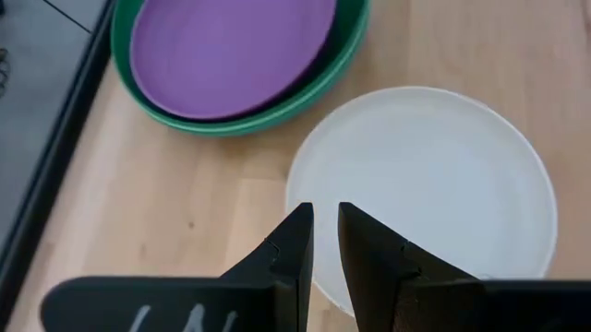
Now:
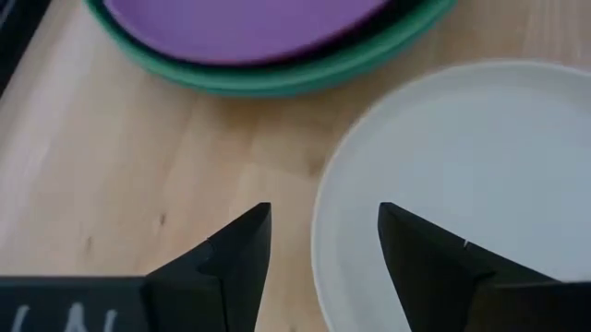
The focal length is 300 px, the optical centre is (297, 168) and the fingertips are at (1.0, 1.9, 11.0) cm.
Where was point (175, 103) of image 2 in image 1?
[189, 146]
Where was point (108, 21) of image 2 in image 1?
[140, 98]
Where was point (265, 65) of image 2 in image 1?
[247, 112]
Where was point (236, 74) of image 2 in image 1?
[228, 121]
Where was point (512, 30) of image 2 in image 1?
[398, 67]
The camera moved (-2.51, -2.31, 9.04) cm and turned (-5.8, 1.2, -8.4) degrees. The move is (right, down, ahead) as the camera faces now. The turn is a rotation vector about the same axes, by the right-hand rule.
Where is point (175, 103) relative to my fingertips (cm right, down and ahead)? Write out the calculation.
Same point in image 1: (189, 146)
Lens distortion: small
Without the rotation = (189, 146) rotated by (5.8, -1.2, 8.4) degrees = (187, 98)
Disparity in x = 187 - 175 = 12 px
Pixels from centre = 187 - 297 = -110 px
Depth = (focal length · move right - pixels from centre · move ahead) / disparity = (300 · (-2.51) - (-110) · 9.04) / 12 = (-753 - (-994.4)) / 12 = 241.4 / 12 = 20.1 cm
Right of the camera = (x - centre x) · depth / focal length = (175 - 297) · 20.1 / 300 = -8.2 cm
Down from the camera = (y - centre y) · depth / focal length = (103 - 168) · 20.1 / 300 = -4.4 cm
From the fingertips = (right, down, depth) - fingertips = (-8.2, -4.4, 20.1) - (1.0, 1.9, 11.0) = (-9.2, -6.3, 9.1) cm
Would closing now pinch that exact spot? no
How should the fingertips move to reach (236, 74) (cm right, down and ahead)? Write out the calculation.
Same point in image 1: (228, 121)
Lens distortion: small
Without the rotation = (228, 121) rotated by (5.8, -1.2, 8.4) degrees = (230, 79)
Disparity in x = 230 - 236 = -6 px, too small to triangulate
Depth ≈ 15.0 cm
Right of the camera = (x - centre x) · depth / focal length = (236 - 297) · 15.0 / 300 = -3.0 cm
Down from the camera = (y - centre y) · depth / focal length = (74 - 168) · 15.0 / 300 = -4.7 cm
From the fingertips = (right, down, depth) - fingertips = (-3.0, -4.7, 15.0) - (1.0, 1.9, 11.0) = (-4.0, -6.6, 4.0) cm
Would closing now pinch that exact spot? no
